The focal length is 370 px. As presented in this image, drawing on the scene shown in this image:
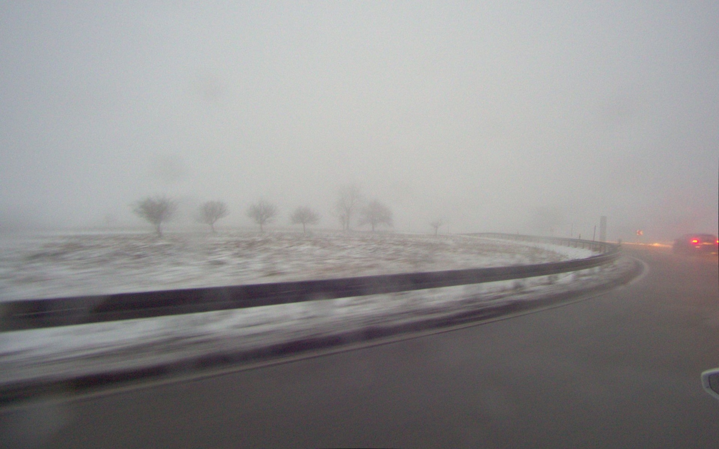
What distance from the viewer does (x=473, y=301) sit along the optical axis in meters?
7.50

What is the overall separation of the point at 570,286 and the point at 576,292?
1.06 feet

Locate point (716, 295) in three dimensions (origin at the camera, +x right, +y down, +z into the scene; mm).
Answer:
(8626, 1604, 8991)

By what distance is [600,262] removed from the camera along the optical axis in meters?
13.5

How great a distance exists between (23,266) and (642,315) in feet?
55.7

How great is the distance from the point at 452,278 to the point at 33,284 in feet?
32.4

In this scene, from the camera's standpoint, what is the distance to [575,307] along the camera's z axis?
7475 millimetres

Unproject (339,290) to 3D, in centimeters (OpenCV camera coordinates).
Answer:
(-36, 96, 578)

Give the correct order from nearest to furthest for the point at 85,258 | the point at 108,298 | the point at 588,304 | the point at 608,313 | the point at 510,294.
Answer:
the point at 608,313 < the point at 108,298 < the point at 588,304 < the point at 510,294 < the point at 85,258

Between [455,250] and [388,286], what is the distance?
694 inches

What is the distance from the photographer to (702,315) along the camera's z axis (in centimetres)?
695

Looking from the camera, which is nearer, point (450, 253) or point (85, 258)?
point (85, 258)

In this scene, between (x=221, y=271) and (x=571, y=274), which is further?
(x=571, y=274)

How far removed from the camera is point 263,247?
21989mm

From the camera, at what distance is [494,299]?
7.68 metres

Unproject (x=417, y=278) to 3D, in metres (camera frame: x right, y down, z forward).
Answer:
(1.02, 0.91, 6.78)

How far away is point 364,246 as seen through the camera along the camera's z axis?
84.7ft

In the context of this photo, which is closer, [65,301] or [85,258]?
[65,301]

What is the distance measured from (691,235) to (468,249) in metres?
15.7

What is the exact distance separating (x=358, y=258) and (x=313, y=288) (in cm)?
1067

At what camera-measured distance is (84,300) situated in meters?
7.23

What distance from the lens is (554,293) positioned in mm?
8921

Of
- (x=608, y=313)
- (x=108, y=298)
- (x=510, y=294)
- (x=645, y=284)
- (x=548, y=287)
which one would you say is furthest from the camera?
(x=645, y=284)
